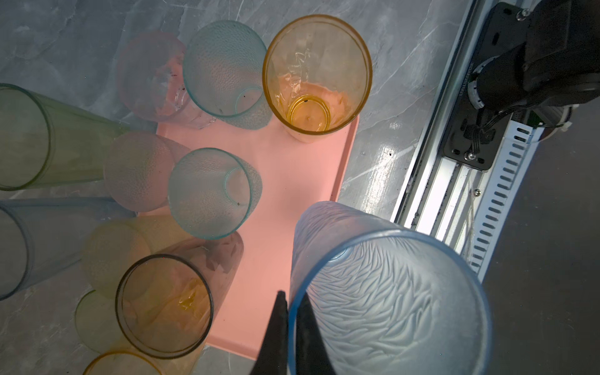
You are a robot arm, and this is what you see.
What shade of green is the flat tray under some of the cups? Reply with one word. Pink
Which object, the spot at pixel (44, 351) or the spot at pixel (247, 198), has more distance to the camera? Comparing how far the spot at pixel (44, 351) and the spot at pixel (247, 198) are from the camera, the farther is the spot at pixel (44, 351).
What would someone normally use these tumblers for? They are normally used for holding drinks.
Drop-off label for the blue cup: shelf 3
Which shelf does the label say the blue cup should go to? Shelf 3
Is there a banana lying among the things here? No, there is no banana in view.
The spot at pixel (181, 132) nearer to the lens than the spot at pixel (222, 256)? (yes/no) No.
